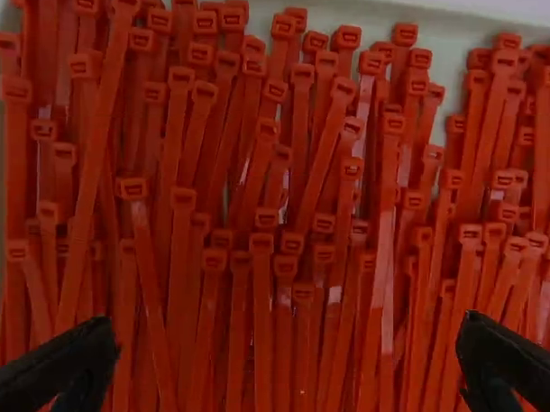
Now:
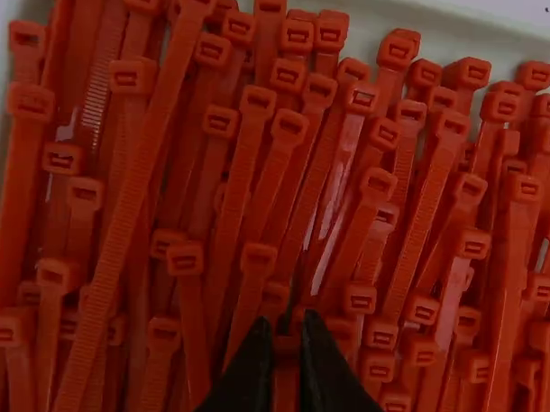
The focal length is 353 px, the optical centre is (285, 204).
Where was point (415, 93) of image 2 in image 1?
[309, 57]
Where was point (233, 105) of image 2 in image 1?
[164, 79]
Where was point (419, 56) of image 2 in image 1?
[308, 28]
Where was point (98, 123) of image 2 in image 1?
[68, 101]
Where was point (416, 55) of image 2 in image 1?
[304, 28]
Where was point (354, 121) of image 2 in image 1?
[254, 83]
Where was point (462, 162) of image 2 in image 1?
[349, 108]
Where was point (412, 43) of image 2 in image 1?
[294, 19]
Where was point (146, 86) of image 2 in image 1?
[95, 71]
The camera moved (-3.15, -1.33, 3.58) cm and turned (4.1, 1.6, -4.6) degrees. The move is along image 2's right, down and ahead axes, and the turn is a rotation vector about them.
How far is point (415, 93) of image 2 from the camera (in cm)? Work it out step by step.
In image 1: (309, 57)
Lens distortion: small
With the camera's turn undone = (309, 57) rotated by (-4.1, -1.6, 4.6) degrees = (309, 88)
Shift in x = 309 - 415 = -106 px
Pixels from centre = 309 - 285 = 24 px
Depth = (focal length × move right - pixels from centre × move ahead) / shift = (353 × (-3.15) - 24 × 3.58) / (-106) = (-1111.95 - 85.92) / (-106) = -1197.87 / (-106) = 11.3 cm
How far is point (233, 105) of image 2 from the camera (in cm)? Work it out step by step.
In image 1: (164, 79)
Lens distortion: small
With the camera's turn undone = (164, 79) rotated by (-4.1, -1.6, 4.6) degrees = (165, 96)
Shift in x = 165 - 233 = -68 px
Pixels from centre = 165 - 285 = -120 px
Depth = (focal length × move right - pixels from centre × move ahead) / shift = (353 × (-3.15) - (-120) × 3.58) / (-68) = (-1111.95 - (-429.6)) / (-68) = -682.35 / (-68) = 10.0 cm
